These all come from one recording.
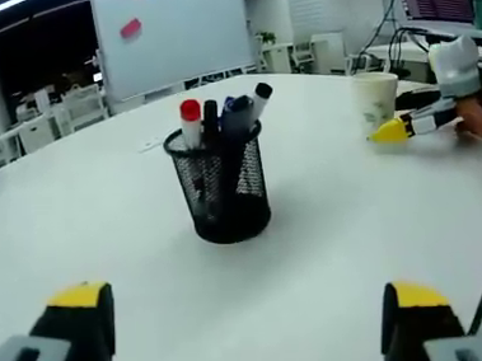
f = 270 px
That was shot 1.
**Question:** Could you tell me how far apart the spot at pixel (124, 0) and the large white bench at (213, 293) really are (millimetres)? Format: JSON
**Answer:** {"value_mm": 1403}

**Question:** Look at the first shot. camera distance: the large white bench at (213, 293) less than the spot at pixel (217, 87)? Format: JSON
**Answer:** {"value": true}

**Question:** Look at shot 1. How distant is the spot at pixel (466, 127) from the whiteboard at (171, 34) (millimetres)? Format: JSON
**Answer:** {"value_mm": 1359}

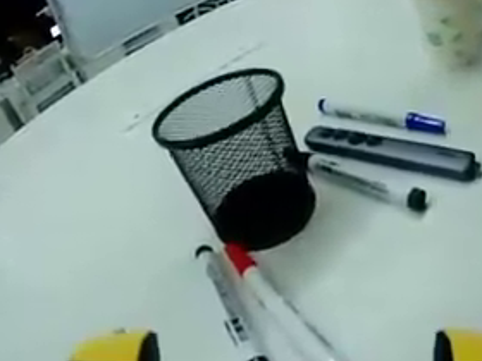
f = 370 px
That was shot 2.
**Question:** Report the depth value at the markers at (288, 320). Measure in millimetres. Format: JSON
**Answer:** {"value_mm": 185}

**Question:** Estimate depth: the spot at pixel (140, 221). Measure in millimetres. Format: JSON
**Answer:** {"value_mm": 339}

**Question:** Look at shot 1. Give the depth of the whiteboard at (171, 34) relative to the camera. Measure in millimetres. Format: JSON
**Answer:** {"value_mm": 1226}

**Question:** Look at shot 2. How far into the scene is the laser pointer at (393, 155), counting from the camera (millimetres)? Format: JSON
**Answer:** {"value_mm": 253}

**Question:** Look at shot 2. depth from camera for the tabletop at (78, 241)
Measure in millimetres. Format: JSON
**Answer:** {"value_mm": 355}

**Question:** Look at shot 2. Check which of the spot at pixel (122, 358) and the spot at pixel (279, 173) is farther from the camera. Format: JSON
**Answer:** {"value": "spot at pixel (279, 173)"}

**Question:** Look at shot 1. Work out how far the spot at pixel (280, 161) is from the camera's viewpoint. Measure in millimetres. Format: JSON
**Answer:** {"value_mm": 378}

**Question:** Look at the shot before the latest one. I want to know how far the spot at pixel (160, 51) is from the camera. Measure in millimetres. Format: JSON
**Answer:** {"value_mm": 1229}

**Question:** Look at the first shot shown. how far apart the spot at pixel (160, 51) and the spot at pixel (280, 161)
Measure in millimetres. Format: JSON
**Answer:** {"value_mm": 1162}

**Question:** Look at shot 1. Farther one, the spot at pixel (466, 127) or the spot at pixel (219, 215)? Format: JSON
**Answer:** {"value": "spot at pixel (466, 127)"}

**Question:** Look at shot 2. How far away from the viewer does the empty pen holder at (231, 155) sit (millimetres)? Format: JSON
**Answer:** {"value_mm": 204}

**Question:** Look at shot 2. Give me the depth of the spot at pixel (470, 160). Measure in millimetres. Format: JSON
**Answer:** {"value_mm": 216}

